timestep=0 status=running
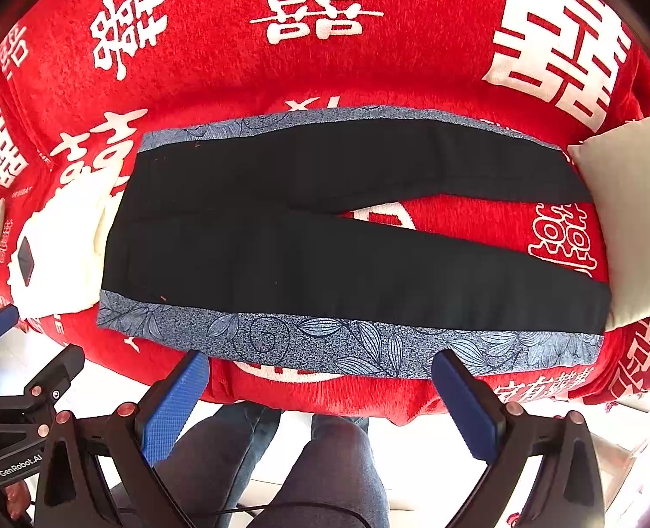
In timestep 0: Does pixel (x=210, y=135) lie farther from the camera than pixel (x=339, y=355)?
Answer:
yes
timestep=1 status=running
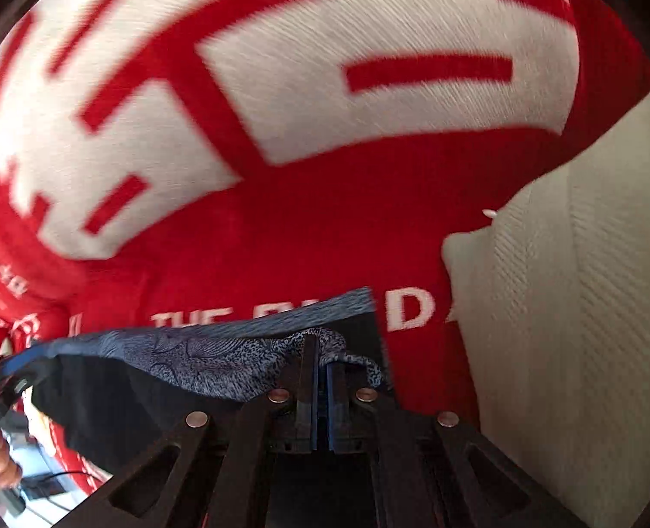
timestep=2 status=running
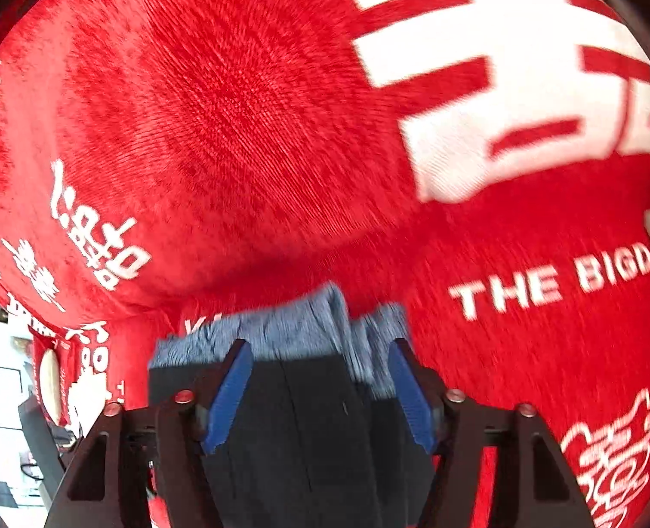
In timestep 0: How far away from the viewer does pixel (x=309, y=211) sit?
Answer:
300 mm
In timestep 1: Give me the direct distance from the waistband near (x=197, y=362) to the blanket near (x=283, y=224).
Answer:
103 mm
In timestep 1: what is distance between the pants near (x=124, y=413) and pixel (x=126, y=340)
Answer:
60 mm
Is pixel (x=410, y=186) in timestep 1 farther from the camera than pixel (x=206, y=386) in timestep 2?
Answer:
yes
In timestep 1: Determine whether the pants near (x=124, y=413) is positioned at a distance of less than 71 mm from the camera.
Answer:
no
